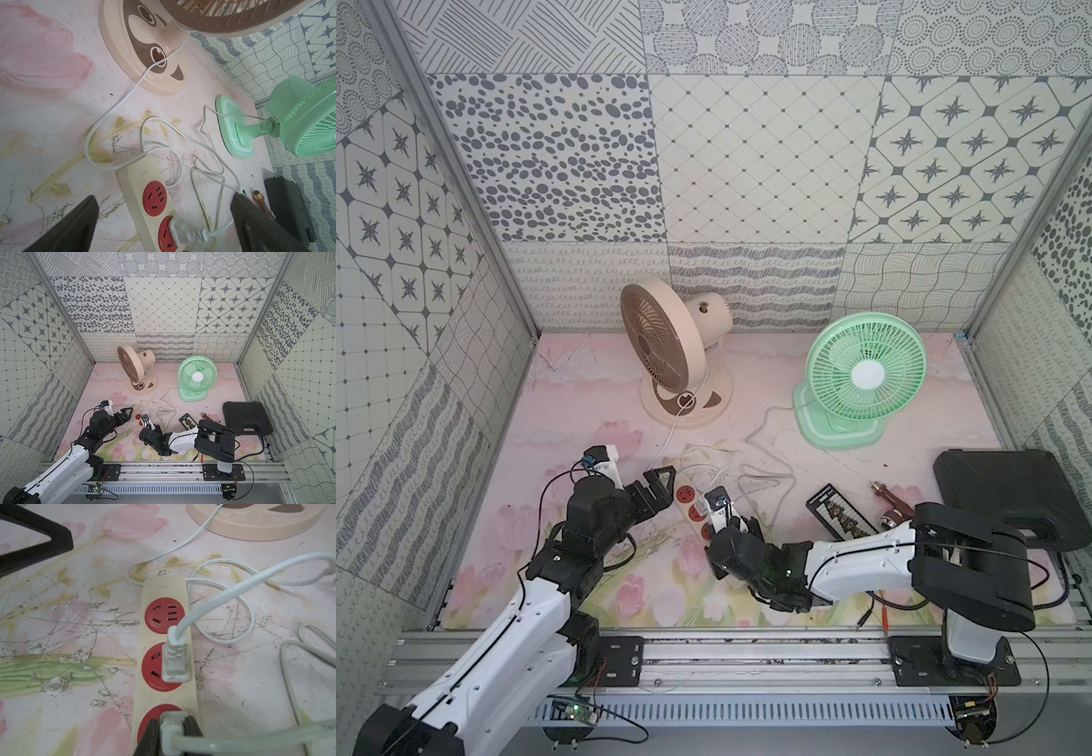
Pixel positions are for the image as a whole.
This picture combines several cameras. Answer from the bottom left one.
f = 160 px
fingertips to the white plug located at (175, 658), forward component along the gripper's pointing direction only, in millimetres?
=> 17 millimetres
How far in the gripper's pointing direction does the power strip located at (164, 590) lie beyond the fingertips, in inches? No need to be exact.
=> 4 inches
